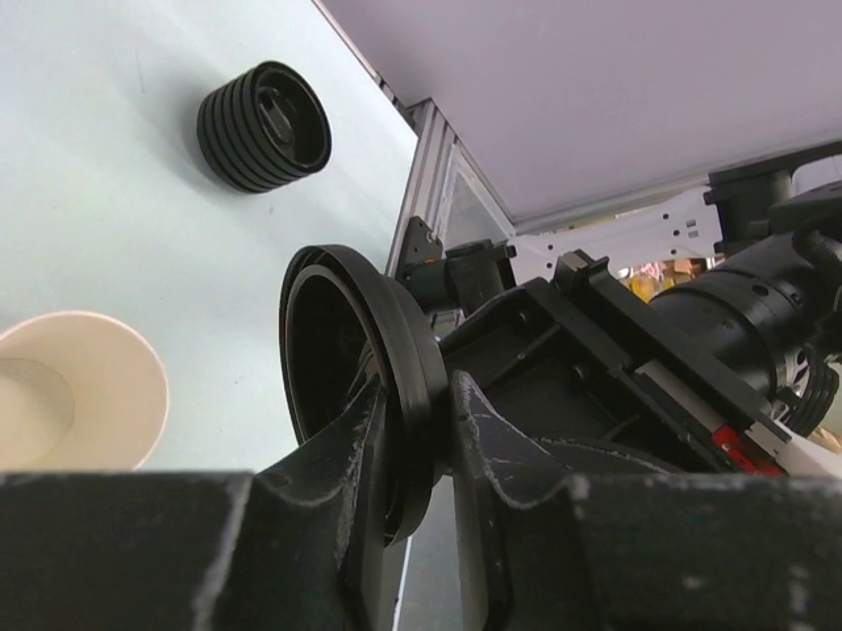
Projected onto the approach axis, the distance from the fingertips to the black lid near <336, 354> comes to 4 cm.
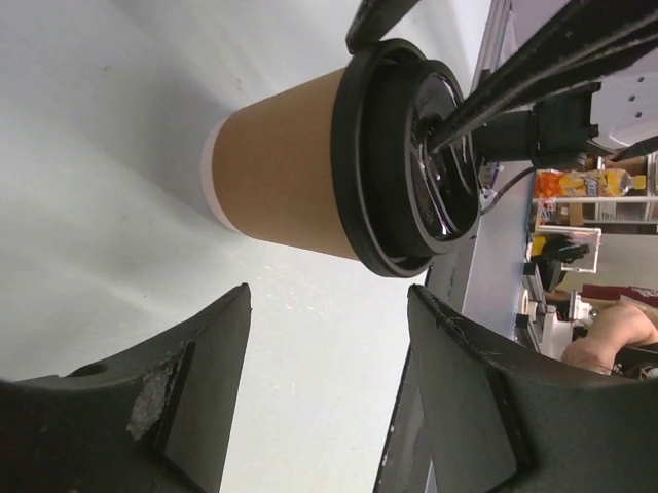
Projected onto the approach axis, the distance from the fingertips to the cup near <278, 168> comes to 4 cm.
